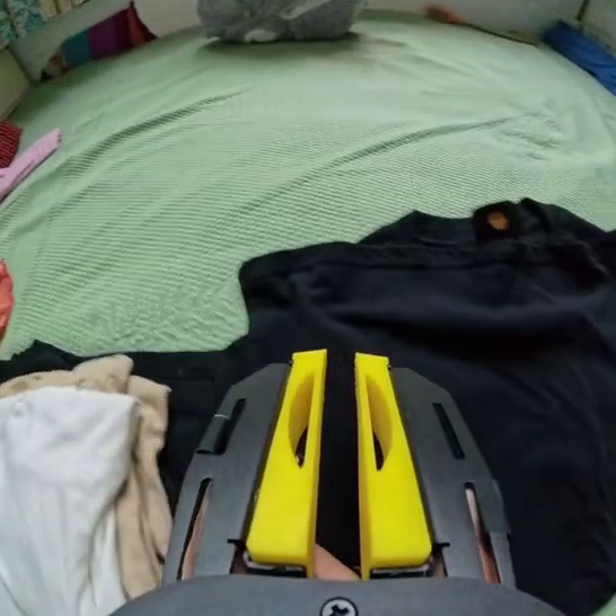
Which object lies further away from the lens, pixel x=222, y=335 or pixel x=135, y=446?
Pixel x=222, y=335.
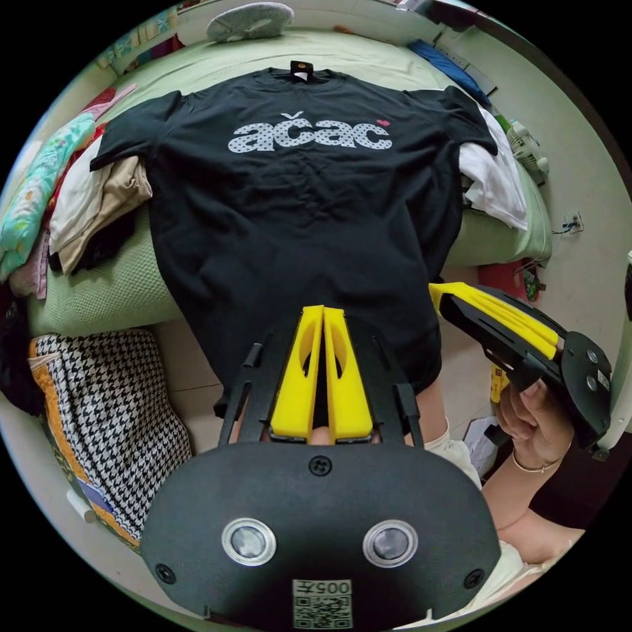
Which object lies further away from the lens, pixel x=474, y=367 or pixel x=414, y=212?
Pixel x=474, y=367.
